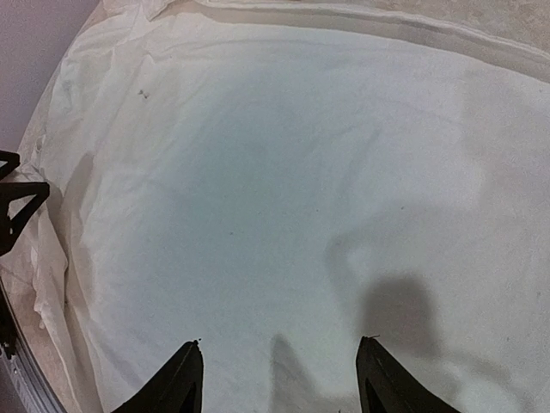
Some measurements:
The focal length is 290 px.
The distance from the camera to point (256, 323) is 17 centimeters.
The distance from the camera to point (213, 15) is 25 centimeters.
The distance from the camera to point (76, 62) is 27 centimeters.
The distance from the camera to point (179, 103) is 24 centimeters.
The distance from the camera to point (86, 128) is 30 centimeters.
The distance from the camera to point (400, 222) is 15 centimeters.
